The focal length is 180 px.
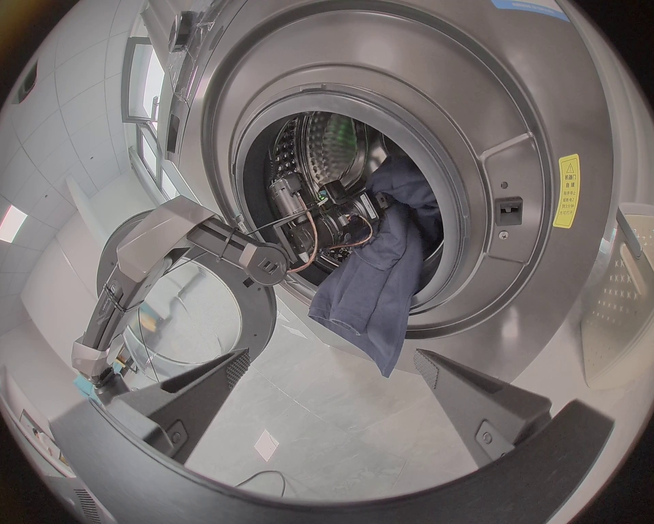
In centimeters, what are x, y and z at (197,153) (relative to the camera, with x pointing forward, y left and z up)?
(22.6, 21.8, 17.9)

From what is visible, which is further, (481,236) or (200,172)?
(200,172)

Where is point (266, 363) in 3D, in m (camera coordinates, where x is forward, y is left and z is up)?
(0.704, 0.275, -0.460)

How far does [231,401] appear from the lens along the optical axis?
601 millimetres

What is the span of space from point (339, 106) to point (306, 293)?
1.169 ft

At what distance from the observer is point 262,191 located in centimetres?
28.2

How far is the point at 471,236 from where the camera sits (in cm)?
12.5

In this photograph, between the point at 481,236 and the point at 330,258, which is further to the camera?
the point at 330,258

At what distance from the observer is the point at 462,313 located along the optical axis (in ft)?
0.61

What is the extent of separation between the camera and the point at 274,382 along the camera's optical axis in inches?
23.85

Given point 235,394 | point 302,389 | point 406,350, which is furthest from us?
point 235,394

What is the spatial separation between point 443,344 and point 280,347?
2.289 feet

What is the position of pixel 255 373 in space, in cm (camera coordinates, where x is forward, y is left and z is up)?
(68.2, 32.9, -50.9)

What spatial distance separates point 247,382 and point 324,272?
0.69 meters

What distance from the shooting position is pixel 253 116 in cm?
14.4

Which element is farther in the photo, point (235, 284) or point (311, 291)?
point (311, 291)

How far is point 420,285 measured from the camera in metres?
0.22

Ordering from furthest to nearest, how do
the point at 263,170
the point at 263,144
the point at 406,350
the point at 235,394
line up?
the point at 235,394, the point at 406,350, the point at 263,170, the point at 263,144

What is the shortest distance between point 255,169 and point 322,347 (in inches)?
24.97

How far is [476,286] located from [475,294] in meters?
0.01

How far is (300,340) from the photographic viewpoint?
726mm

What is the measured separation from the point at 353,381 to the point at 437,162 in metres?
0.59

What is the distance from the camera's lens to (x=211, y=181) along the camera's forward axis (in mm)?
266
